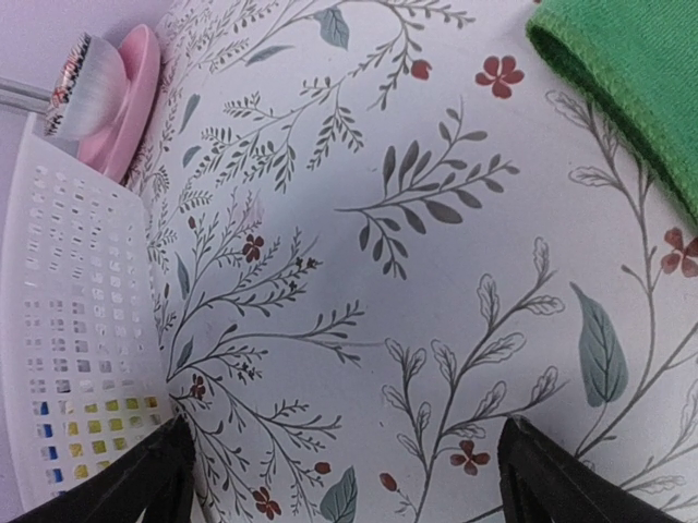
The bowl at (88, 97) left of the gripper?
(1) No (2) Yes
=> (2)
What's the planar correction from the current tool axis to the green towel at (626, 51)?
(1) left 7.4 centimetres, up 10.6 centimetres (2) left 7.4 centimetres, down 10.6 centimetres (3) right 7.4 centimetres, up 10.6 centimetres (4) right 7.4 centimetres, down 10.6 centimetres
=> (3)
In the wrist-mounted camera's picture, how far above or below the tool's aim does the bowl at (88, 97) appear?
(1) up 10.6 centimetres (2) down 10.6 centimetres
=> (1)
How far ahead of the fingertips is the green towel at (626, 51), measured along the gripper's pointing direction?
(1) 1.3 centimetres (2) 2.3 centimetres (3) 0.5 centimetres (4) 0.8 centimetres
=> (2)
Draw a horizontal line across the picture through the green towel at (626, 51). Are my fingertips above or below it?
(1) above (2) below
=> (2)
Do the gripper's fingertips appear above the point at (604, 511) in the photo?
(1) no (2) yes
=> (2)
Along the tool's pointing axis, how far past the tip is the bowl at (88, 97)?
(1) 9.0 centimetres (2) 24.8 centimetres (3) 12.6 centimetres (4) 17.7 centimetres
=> (2)
